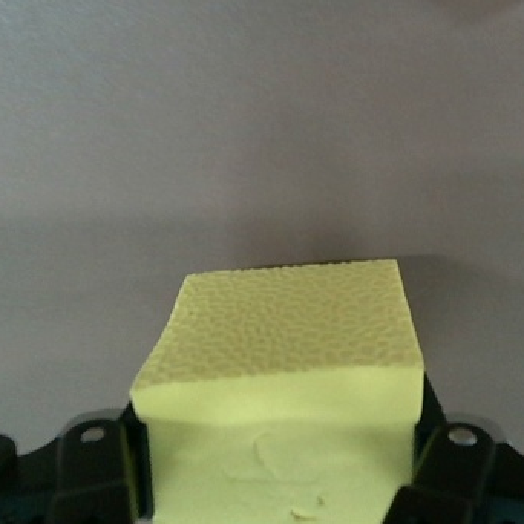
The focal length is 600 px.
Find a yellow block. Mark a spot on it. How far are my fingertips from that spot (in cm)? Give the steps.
Where the fingertips would meet: pixel (292, 402), depth ≈ 16.4 cm
Yellow block: pixel (279, 386), depth ≈ 11.4 cm
Forward = object depth - fingertip depth = 11.4 - 16.4 = -5.0 cm
Right of the fingertips ≈ 0.1 cm
Down from the fingertips ≈ -2.2 cm
Straight-line distance = √(forward² + right² + down²) = √((-5.0)² + 0.1² + (-2.2)²) = 5.5 cm
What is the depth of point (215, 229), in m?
0.188
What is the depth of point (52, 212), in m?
0.189
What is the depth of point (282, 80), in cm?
18.1
